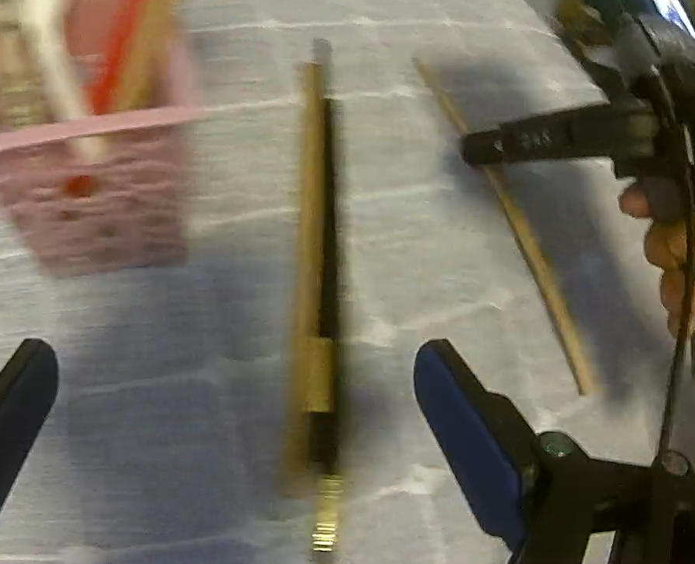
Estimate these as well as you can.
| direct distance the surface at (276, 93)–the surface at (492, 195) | 5.5 inches |
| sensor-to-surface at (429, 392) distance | 4.4 inches |
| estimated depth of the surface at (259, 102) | 9.9 inches |
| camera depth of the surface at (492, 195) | 10.6 inches |
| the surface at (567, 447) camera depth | 3.2 inches |
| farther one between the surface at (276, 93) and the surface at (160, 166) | the surface at (276, 93) |
